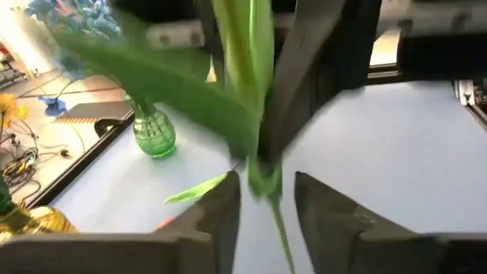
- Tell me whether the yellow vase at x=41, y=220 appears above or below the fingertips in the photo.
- below
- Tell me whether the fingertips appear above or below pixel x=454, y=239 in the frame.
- above
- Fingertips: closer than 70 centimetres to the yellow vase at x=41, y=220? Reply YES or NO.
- YES
